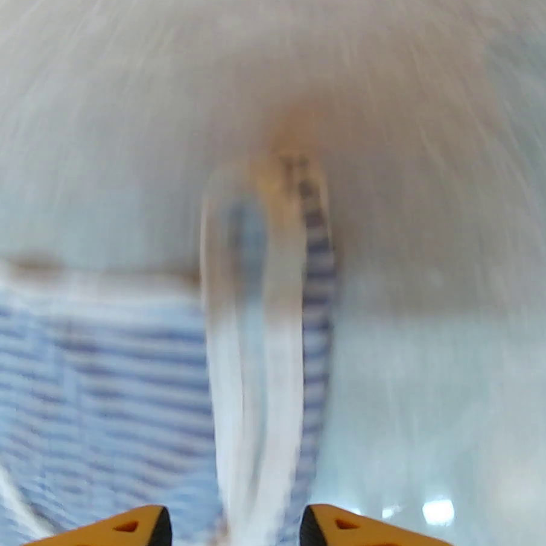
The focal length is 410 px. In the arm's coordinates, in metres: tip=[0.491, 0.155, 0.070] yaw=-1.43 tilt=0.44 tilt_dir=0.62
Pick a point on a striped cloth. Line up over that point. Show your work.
Striped cloth: pixel (97, 406)
Spot straight below the gripper: (262, 424)
Offset right in the picture ≈ -0.070 m
Offset up in the picture ≈ 0.001 m
Picture right, in the arm's axes = (cos(yaw), sin(yaw)) = (cos(-1.43), sin(-1.43)) = (0.140, -0.990)
Picture up, in the arm's axes = (-sin(yaw), cos(yaw)) = (0.990, 0.140)
Move = offset right * picture right + offset up * picture up = -0.070 * (0.140, -0.990) + 0.001 * (0.990, 0.140) = (-0.009, 0.069) m
Target = tip + move = (0.491, 0.155) + (-0.009, 0.069) = (0.482, 0.224) m
Length of the move = sqrt((-0.009)^2 + 0.069^2) = 0.070 m
Lined up already (within 0.02 m)? 0.070 >= 0.02, so no
